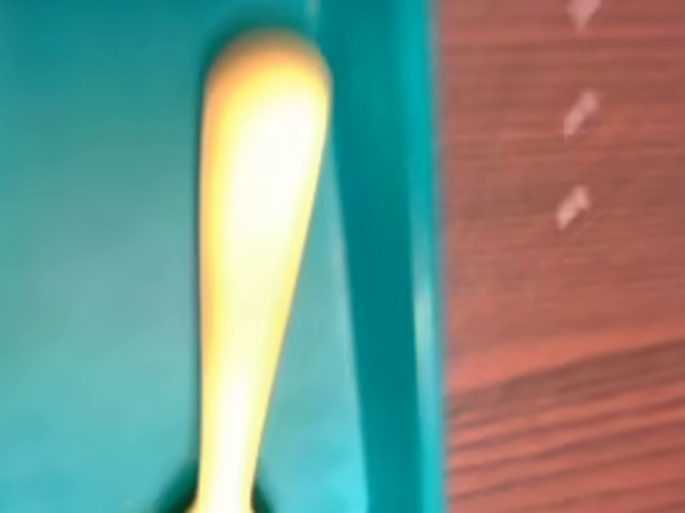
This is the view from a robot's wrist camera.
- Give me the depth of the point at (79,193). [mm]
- 152 millimeters.
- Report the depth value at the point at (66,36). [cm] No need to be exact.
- 14 centimeters.
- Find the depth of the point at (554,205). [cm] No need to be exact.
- 17 centimeters.
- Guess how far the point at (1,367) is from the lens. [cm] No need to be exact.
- 17 centimeters.
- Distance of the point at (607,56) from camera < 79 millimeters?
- No.
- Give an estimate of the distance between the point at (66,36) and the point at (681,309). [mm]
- 144 millimeters.
